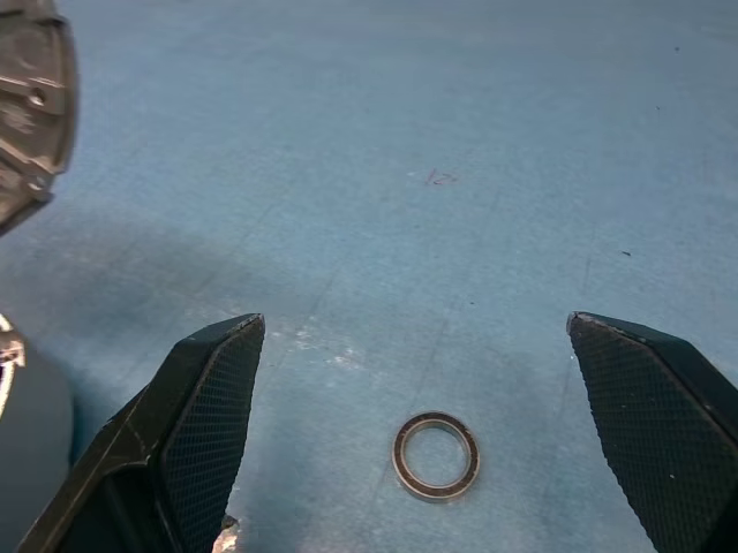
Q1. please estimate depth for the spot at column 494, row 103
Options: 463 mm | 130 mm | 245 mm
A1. 245 mm

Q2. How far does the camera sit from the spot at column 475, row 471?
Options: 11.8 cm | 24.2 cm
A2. 11.8 cm

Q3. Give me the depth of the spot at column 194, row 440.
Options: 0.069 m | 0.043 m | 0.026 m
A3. 0.069 m

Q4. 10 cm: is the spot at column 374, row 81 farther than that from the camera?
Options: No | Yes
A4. Yes

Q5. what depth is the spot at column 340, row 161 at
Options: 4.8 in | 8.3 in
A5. 8.3 in

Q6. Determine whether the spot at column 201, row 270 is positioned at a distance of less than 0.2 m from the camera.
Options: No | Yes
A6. Yes

